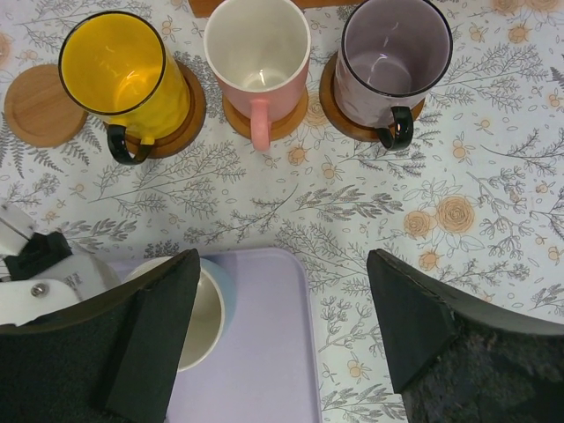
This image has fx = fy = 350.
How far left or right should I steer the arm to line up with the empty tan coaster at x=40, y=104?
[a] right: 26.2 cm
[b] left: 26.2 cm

b

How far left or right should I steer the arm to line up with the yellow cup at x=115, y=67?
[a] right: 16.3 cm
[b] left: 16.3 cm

b

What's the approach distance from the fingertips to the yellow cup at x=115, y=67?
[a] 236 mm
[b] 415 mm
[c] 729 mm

a

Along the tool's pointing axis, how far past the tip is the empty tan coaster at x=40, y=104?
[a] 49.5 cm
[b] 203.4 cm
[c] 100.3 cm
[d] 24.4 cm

d

